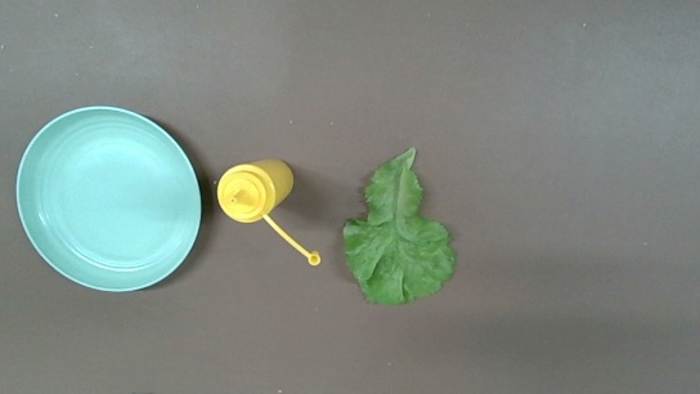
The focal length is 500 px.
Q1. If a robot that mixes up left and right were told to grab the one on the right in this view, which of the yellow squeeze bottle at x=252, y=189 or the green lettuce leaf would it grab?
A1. The yellow squeeze bottle

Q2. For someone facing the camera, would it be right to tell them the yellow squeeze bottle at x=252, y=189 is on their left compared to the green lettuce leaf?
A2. No

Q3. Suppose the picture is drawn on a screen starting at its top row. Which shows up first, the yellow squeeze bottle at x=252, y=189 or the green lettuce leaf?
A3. The yellow squeeze bottle

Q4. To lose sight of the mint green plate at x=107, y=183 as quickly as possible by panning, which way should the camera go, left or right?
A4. Right

